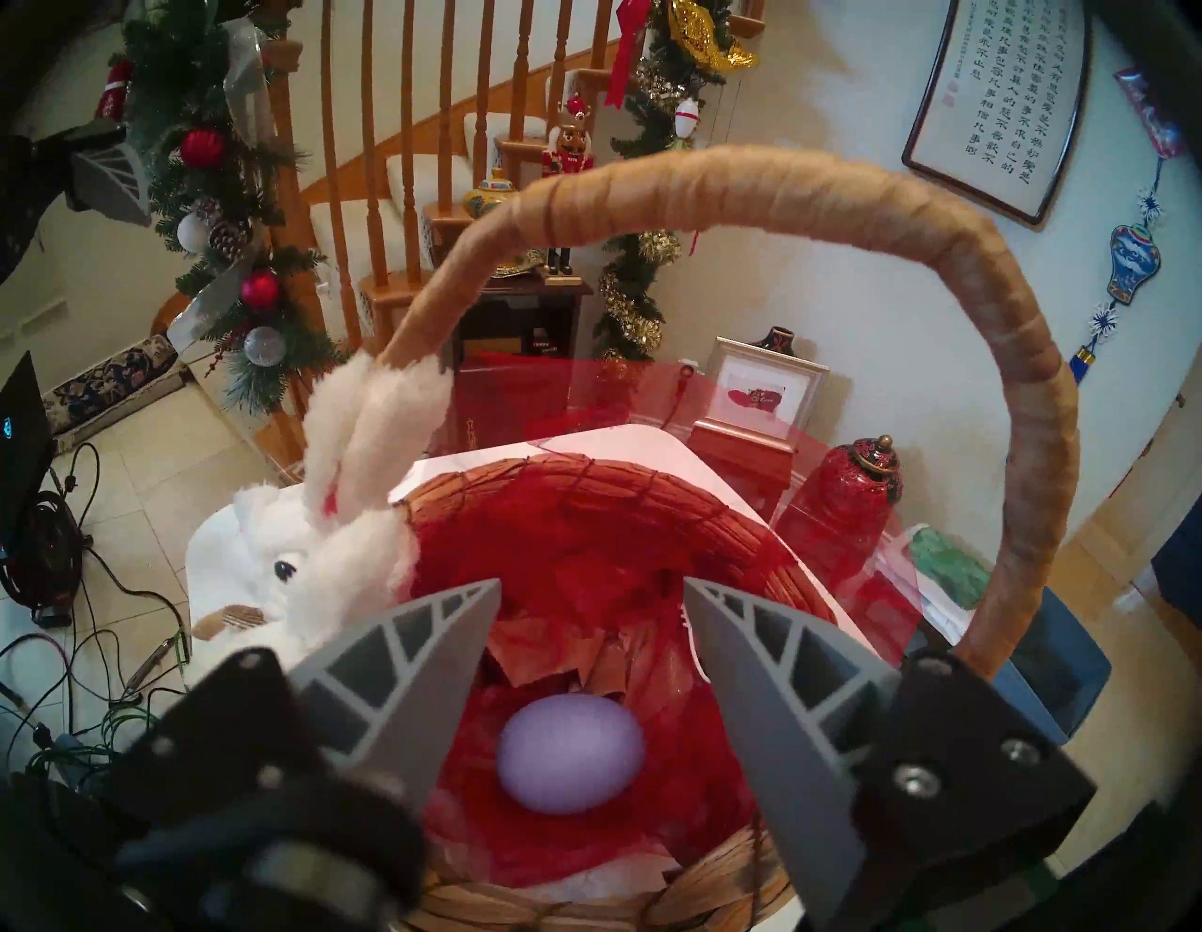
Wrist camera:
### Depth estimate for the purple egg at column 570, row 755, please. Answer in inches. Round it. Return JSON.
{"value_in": 6}

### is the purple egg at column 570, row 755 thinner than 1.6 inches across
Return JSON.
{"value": false}

